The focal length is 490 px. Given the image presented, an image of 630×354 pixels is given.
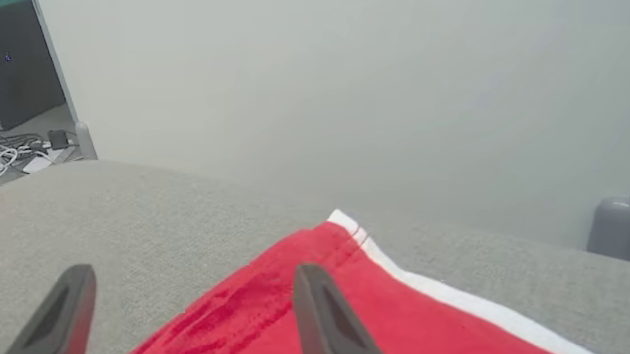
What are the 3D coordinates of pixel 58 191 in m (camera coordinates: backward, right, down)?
(-0.448, -0.251, 0.011)

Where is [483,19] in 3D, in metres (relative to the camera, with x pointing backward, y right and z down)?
(-0.580, 0.165, -0.158)

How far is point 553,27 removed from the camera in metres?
0.553

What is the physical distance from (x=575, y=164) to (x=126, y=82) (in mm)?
717

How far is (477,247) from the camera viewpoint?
32.4 cm

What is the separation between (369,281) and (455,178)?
498 mm

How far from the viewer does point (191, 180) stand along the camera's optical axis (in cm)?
45.4

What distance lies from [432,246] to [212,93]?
0.577 meters

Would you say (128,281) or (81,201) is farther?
(81,201)

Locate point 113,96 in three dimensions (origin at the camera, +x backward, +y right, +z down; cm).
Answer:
(-94.8, -39.9, -16.7)

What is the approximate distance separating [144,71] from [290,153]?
32.2 cm

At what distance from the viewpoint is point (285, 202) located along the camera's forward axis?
0.392m

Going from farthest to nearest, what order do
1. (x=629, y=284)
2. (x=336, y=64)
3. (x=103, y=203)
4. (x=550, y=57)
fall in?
1. (x=336, y=64)
2. (x=550, y=57)
3. (x=103, y=203)
4. (x=629, y=284)

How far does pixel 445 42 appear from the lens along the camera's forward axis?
1.995ft

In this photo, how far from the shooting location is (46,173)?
1.697 feet

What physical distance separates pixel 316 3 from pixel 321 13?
14 mm

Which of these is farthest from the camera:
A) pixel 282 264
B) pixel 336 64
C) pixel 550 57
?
pixel 336 64

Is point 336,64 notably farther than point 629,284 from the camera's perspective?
Yes

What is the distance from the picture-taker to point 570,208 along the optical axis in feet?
2.029

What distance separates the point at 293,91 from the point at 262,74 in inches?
2.18

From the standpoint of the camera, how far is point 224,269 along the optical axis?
0.294 meters

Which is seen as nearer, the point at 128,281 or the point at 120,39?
the point at 128,281

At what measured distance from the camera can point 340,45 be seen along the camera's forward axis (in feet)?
2.202
